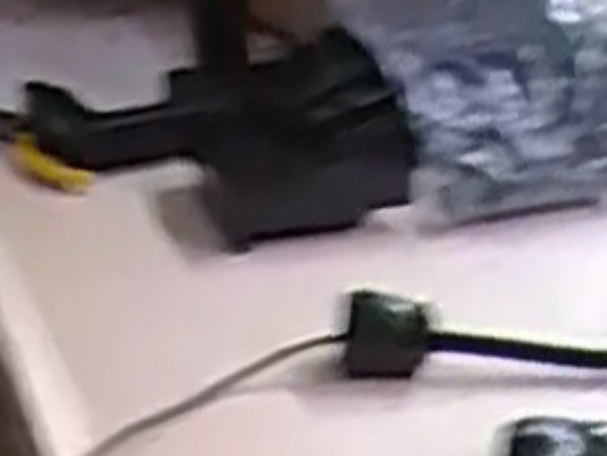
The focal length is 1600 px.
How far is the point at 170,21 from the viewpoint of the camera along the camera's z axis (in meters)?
0.979

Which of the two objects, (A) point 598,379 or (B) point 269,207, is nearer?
(A) point 598,379

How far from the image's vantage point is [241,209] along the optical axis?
29.19 inches

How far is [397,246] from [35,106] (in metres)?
0.229

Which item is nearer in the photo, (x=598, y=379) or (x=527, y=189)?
(x=598, y=379)

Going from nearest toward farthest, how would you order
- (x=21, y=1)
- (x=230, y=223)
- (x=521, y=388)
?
1. (x=521, y=388)
2. (x=230, y=223)
3. (x=21, y=1)

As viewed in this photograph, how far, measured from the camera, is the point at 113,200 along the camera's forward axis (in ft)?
2.355

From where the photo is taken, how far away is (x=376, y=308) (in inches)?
21.40

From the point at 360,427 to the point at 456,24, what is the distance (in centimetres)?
24.6

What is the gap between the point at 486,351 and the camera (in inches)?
22.03

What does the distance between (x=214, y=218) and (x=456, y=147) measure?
121mm

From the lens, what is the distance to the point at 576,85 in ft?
2.219

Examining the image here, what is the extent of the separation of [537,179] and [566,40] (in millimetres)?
62

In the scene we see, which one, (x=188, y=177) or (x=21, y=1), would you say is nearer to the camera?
(x=188, y=177)

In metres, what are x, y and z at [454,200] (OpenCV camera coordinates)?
(0.063, -0.011, 0.661)

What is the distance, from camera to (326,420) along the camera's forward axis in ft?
1.759

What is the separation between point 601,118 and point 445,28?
0.082m

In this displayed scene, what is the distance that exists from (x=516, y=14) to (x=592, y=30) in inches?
1.44

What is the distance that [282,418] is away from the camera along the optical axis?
0.534 m

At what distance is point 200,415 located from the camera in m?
0.523

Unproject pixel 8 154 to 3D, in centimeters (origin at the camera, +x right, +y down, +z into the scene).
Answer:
(-13.9, -3.5, 76.4)

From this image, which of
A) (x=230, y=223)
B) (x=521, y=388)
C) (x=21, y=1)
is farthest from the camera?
(x=21, y=1)

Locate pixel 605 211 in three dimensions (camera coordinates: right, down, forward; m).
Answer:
(0.131, -0.007, 0.688)
